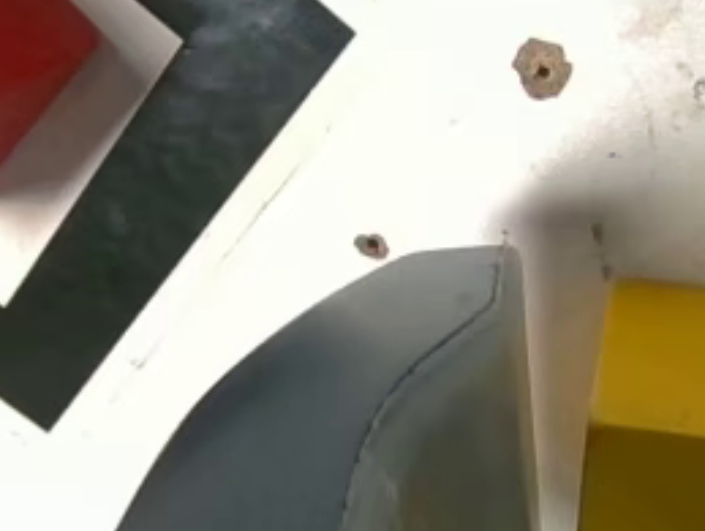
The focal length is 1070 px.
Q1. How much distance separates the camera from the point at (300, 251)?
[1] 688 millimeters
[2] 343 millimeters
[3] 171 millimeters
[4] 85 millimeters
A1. [3] 171 millimeters

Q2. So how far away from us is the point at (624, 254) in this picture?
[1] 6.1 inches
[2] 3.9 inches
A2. [1] 6.1 inches

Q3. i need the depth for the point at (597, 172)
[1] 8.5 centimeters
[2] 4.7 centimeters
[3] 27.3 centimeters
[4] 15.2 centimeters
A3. [4] 15.2 centimeters

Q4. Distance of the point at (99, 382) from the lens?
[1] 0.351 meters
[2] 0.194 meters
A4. [2] 0.194 meters

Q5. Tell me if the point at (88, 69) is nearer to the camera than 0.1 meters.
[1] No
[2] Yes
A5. [1] No

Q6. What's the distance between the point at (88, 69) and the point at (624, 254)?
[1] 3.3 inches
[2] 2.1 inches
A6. [1] 3.3 inches

